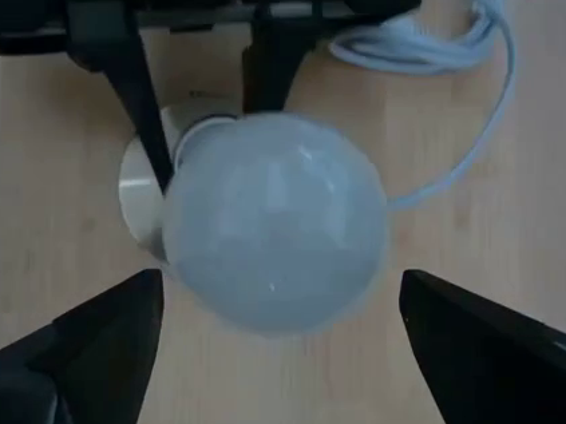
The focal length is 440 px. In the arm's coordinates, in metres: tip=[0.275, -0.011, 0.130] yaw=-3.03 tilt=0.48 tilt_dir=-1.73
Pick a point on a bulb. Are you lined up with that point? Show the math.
Bulb: pixel (276, 225)
Where the gripper would land: (282, 287)
Offset right in the image ≈ -0.002 m
Offset up in the image ≈ 0.015 m
Image right, in the arm's axes = (cos(yaw), sin(yaw)) = (cos(-3.03), sin(-3.03)) = (-0.994, -0.111)
Image up, in the arm's axes = (-sin(yaw), cos(yaw)) = (0.111, -0.994)
Move = offset right × image right + offset up × image up = -0.002 × (-0.994, -0.111) + 0.015 × (0.111, -0.994) = (0.004, -0.015) m
Goal = tip + move = (0.275, -0.011) + (0.004, -0.015) = (0.279, -0.026) m
Length of the move = √(0.004² + (-0.015)²) = 0.016 m
Lined up (within 0.02 m)? 0.016 < 0.02, so yes
